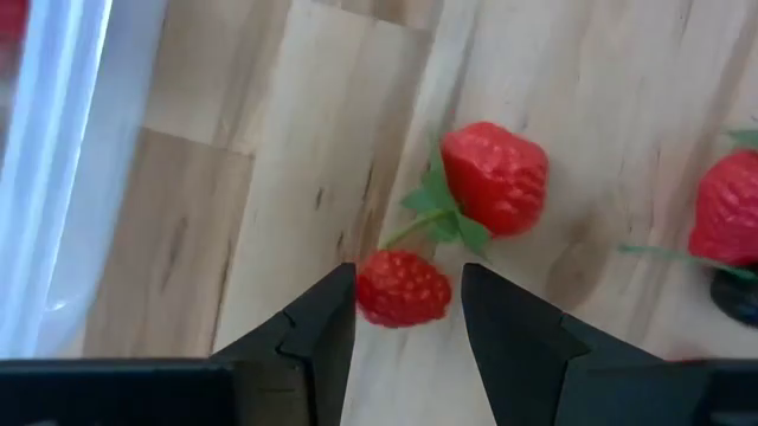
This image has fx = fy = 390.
Question: Calculate the tool-frame translation, excluding approach, that aligns the gripper with the larger strawberry @ (x=495, y=178).
Answer: 1.9 cm to the right / 3.1 cm up.

Question: Calculate the tool-frame translation, excluding approach, that aligns the gripper with the small strawberry @ (x=403, y=288).
Answer: 0.4 cm to the left / 0.3 cm down.

Question: Tell me the distance from the camera to the larger strawberry @ (x=495, y=178).
Answer: 10.0 cm.

Question: Report the depth value at the small strawberry @ (x=403, y=288).
Answer: 11.2 cm.

